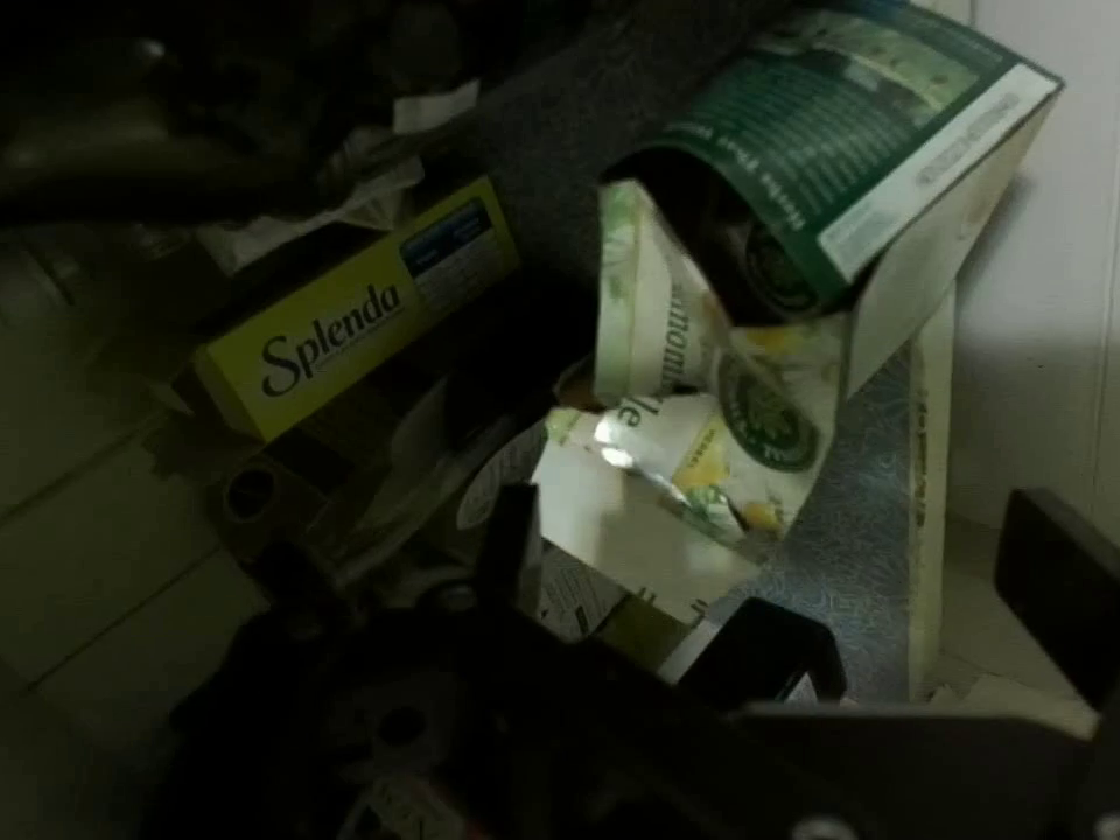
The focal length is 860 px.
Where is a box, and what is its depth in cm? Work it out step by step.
Pixel: (303, 348)
Edges: (214, 405), (507, 229)
Apparent size = sqrt((507 - 214)**2 + (405 - 229)**2) = 342 px
Real size ~ 15.0 cm
Depth = focal length * real size / apparent size = 860 * 15.0 / 342 = 37.7 cm
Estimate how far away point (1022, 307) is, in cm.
36.1
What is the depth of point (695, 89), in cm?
18.5
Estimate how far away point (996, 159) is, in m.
0.19
